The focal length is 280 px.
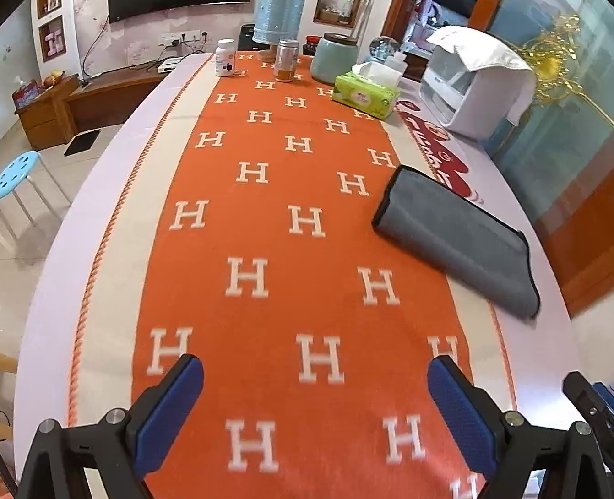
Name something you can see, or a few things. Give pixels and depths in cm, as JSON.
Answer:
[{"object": "orange runner", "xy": [278, 253], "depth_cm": 32.4}, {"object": "white bottle", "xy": [225, 57], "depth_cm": 57.0}, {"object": "white box", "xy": [475, 89], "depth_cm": 50.7}, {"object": "green tissue pack", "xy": [365, 95], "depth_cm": 54.8}, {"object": "teal canister", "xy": [335, 56], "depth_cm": 58.9}, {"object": "grey towel", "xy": [456, 240], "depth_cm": 37.5}]

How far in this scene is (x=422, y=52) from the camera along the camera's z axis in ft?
4.421

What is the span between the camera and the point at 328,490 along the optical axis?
7.27 inches

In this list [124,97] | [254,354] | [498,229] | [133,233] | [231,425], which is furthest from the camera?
[124,97]

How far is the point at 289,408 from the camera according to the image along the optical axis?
0.228 metres

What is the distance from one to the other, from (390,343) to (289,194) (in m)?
0.234

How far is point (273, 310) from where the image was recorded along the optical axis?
0.284 meters

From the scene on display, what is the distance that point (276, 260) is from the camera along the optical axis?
31.9 cm

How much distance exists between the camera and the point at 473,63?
0.450 meters

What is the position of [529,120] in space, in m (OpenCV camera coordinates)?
(0.662, -0.418, 0.587)

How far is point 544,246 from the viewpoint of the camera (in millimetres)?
474

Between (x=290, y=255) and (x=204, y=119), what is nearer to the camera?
(x=290, y=255)

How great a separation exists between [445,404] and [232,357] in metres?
0.209

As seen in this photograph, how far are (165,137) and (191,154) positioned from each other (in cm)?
8.6

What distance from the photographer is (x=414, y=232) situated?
13.79 inches

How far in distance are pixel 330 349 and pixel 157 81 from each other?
6.667ft

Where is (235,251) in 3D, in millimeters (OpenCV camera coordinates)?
(-83, 1, 317)
